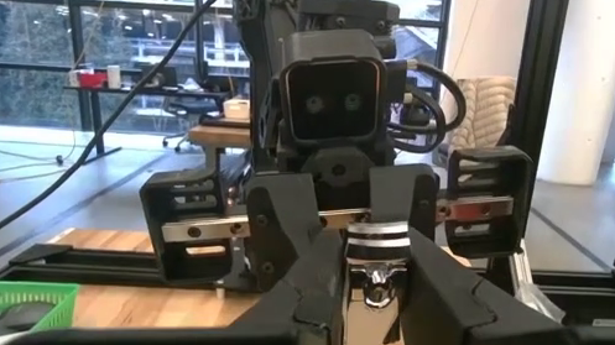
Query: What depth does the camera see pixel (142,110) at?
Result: 4.65 m
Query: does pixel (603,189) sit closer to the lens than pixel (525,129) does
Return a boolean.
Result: false
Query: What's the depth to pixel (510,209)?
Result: 0.19 m
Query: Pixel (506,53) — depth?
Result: 3.97 m
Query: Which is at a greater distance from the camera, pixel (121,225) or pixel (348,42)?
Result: pixel (121,225)
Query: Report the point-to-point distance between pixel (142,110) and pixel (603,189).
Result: 4.92 m
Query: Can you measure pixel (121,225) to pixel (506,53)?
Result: 3.85 m
